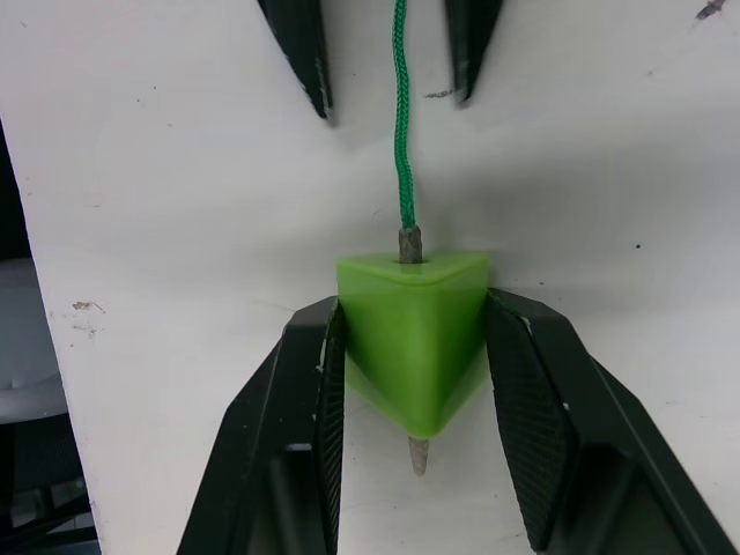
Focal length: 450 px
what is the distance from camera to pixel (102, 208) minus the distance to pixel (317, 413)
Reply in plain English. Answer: Pixel (102, 208) is more remote from the camera than pixel (317, 413) by 49 millimetres.
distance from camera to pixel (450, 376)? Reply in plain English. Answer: From where the picture was taken, pixel (450, 376) is about 84 millimetres away.
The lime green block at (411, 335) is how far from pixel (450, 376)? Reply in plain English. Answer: distance from pixel (450, 376) to the lime green block at (411, 335) is roughly 13 millimetres
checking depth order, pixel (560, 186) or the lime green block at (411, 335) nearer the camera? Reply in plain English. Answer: Depth-wise, of pixel (560, 186) and the lime green block at (411, 335), the nearer is the lime green block at (411, 335).
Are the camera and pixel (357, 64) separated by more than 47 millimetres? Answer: Yes.
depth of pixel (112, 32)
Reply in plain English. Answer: The range from the camera to pixel (112, 32) is 110 millimetres.
